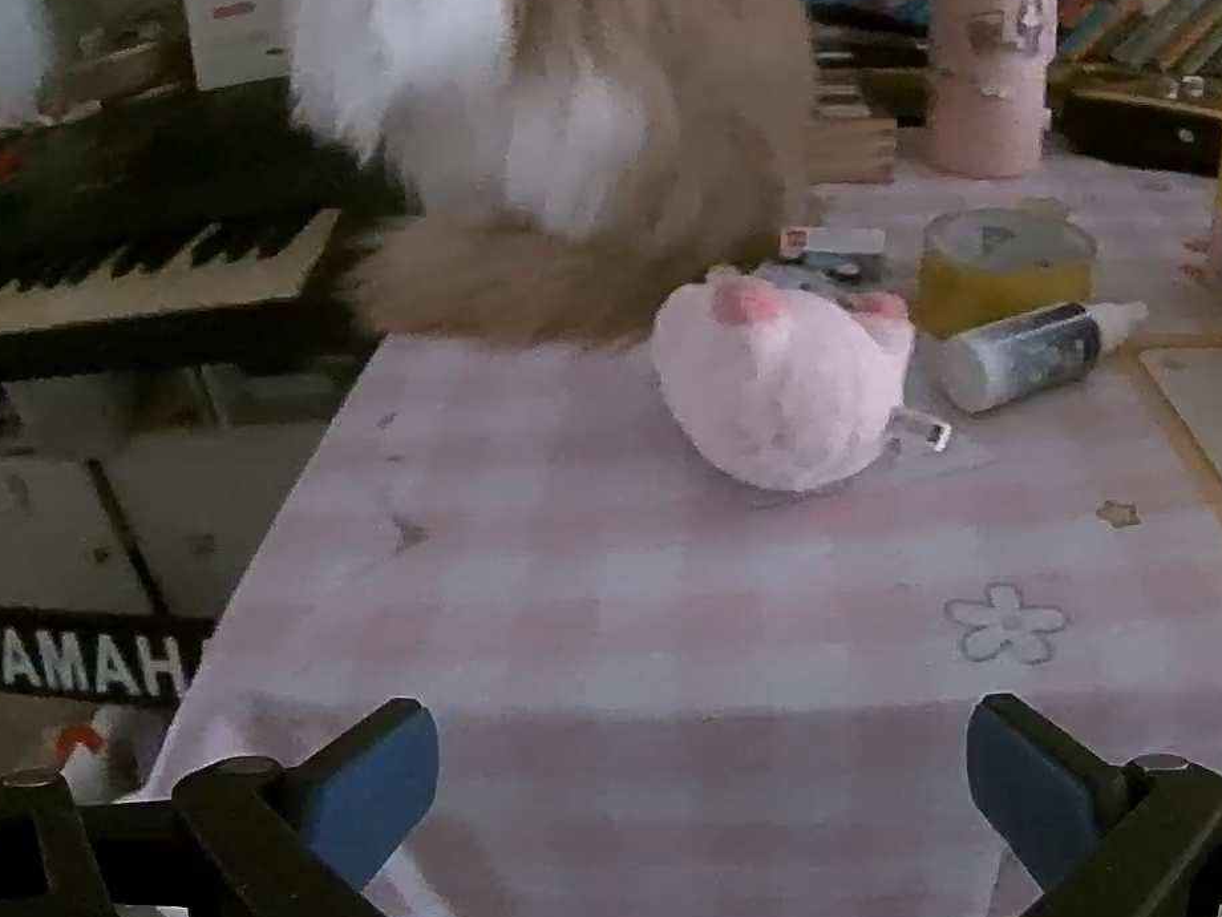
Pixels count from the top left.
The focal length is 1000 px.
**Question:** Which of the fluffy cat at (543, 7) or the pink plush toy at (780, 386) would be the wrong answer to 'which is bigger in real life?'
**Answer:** the pink plush toy

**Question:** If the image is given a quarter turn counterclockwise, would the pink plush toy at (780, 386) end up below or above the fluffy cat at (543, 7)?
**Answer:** above

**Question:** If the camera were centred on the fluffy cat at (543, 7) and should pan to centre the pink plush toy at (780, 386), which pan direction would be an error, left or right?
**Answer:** left

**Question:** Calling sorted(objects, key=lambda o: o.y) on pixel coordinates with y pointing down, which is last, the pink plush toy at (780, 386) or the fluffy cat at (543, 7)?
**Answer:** the pink plush toy

